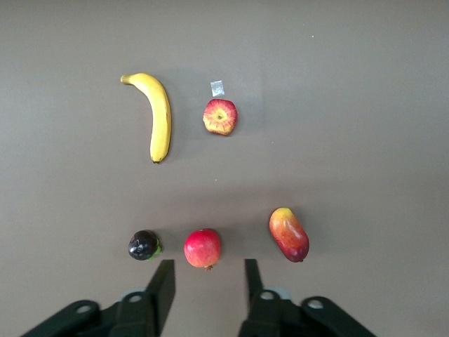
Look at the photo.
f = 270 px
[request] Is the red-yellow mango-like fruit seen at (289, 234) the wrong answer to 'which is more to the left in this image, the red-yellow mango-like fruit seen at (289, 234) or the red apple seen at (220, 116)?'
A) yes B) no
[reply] A
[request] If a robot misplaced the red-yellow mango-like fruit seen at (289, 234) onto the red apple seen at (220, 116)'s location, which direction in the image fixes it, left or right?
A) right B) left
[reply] A
